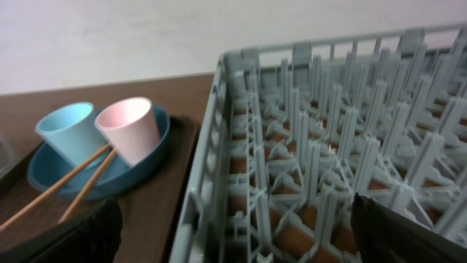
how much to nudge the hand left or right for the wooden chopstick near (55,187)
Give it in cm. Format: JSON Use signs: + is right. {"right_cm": -21}
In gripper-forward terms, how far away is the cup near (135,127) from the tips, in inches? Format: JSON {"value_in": 8}
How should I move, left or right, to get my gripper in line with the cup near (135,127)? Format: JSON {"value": "left"}
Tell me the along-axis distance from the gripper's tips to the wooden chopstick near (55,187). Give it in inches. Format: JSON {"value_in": 6}
